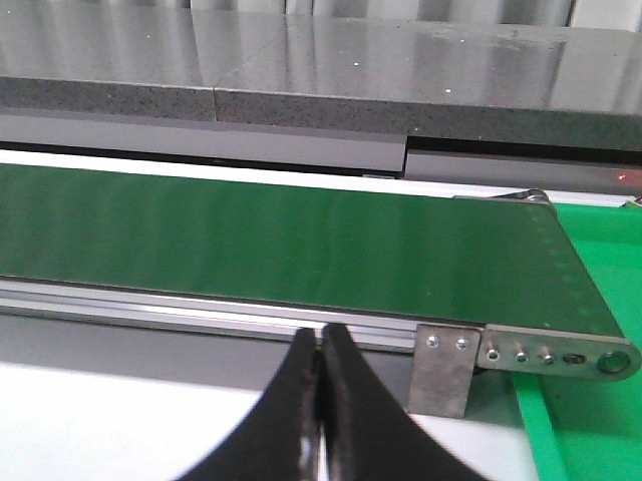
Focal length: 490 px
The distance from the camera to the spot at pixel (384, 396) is 0.082 metres.
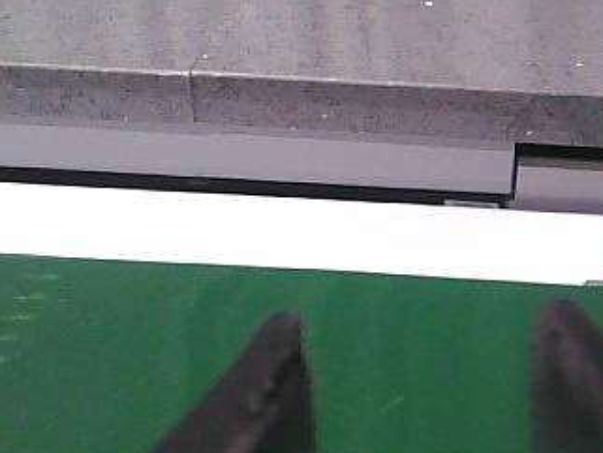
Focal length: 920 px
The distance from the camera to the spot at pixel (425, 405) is 0.391 metres.
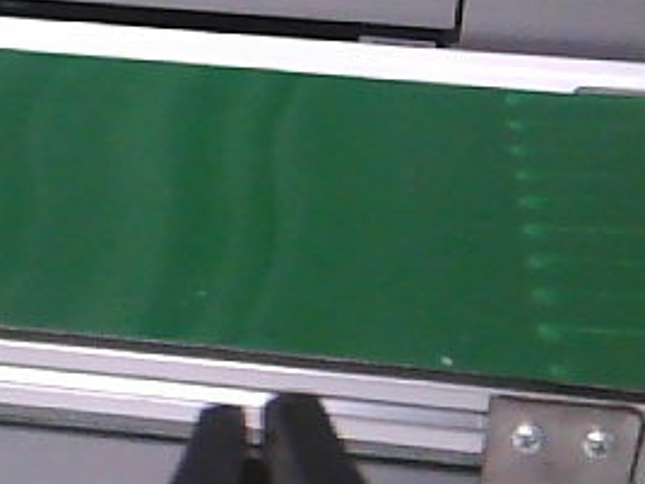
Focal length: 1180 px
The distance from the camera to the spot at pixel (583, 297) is 0.306 metres.
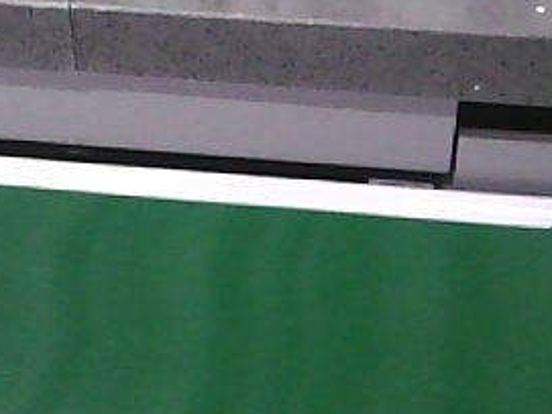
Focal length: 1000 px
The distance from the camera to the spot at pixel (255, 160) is 0.615 metres.
